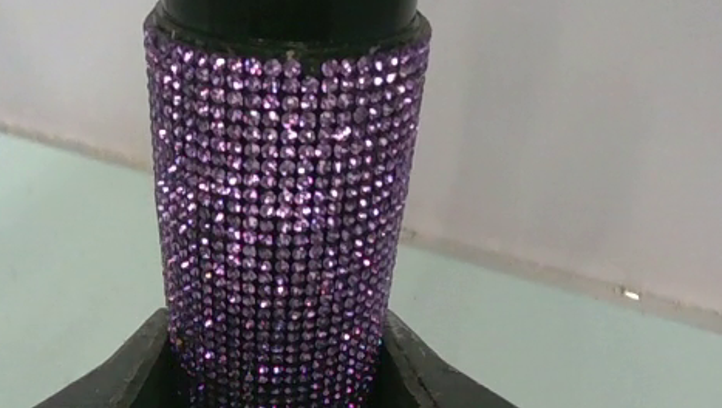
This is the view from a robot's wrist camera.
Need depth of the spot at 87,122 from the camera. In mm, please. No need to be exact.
It's 558 millimetres away.

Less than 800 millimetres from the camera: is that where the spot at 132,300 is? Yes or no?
Yes.

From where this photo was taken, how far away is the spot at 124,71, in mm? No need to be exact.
It's about 514 millimetres away.

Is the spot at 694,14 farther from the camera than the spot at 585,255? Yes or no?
No.

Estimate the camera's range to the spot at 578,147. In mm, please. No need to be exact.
Maybe 447 millimetres.

